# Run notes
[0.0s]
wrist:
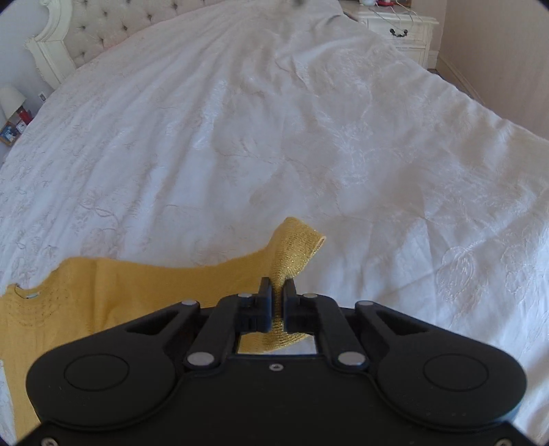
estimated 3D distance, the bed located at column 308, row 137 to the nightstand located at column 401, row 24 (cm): 119.7
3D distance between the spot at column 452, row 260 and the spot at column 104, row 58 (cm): 143.8
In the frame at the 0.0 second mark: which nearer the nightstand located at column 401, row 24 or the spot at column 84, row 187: spot at column 84, row 187
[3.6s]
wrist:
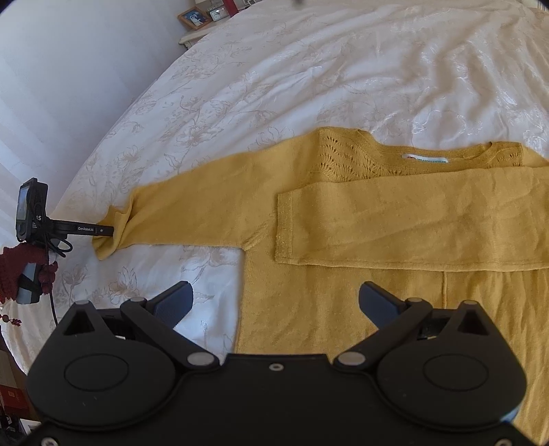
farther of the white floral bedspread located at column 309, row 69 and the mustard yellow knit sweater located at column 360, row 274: white floral bedspread
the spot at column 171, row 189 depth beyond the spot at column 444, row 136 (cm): 9.9
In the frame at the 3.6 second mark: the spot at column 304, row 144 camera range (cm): 32.5
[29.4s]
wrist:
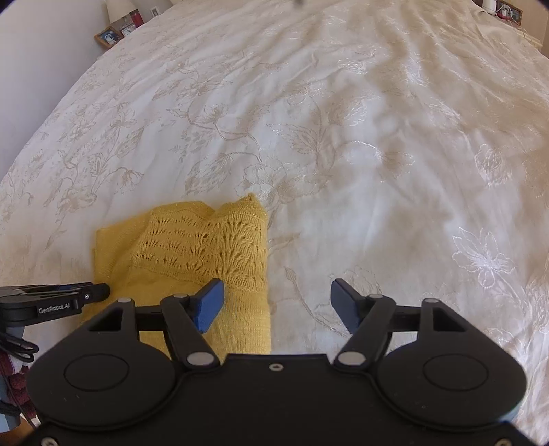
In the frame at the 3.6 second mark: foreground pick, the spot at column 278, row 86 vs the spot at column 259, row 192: spot at column 259, row 192
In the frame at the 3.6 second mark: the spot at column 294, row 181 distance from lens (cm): 30.3
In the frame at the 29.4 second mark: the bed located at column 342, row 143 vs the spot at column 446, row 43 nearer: bed located at column 342, row 143
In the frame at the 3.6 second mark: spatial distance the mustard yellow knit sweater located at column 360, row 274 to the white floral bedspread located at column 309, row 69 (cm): 39.8
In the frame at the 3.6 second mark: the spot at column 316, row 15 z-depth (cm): 57.2
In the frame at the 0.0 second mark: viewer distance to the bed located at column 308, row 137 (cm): 36.1
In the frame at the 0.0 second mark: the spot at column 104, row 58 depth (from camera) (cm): 81.3
